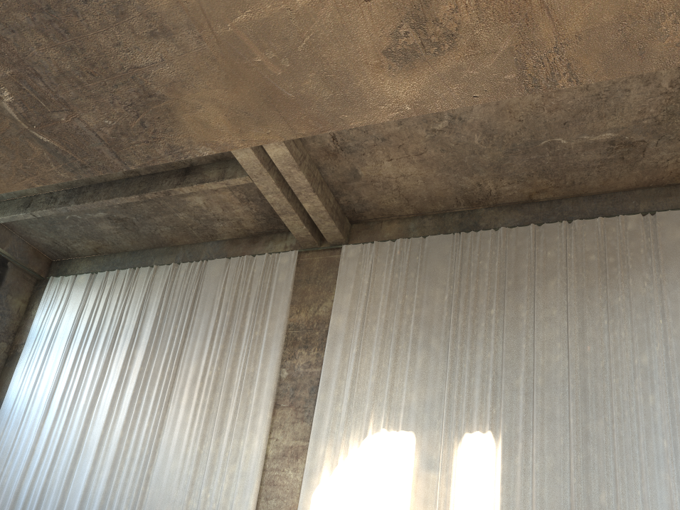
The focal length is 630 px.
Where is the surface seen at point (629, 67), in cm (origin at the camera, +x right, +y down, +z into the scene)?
(148, -95, 338)

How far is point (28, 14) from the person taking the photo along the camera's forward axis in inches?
143

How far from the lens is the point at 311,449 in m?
11.5

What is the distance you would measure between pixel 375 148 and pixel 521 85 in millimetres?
8777

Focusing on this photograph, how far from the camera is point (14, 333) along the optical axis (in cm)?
1675

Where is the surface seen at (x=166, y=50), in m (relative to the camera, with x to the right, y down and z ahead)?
(-0.98, -1.14, 3.71)

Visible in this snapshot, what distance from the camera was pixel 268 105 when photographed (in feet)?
13.0

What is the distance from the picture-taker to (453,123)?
11479 mm

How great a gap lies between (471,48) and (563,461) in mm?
8213

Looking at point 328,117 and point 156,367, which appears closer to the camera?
point 328,117

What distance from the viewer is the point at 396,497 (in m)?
10.4

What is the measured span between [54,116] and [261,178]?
8.34 m

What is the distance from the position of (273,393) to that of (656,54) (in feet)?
34.2

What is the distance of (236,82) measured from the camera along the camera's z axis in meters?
3.83

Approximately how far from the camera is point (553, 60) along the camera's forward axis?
341 cm

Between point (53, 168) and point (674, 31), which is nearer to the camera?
point (674, 31)

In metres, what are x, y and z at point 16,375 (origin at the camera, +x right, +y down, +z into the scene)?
(-8.26, 3.07, 15.66)

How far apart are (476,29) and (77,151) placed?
9.42 ft

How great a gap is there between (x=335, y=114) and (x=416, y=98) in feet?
1.66

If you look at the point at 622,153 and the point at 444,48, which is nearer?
the point at 444,48

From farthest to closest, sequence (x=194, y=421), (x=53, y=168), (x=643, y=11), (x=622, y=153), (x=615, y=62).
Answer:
(x=194, y=421)
(x=622, y=153)
(x=53, y=168)
(x=615, y=62)
(x=643, y=11)

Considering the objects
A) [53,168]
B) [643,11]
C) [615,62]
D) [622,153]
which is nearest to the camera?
[643,11]

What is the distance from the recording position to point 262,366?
1295cm
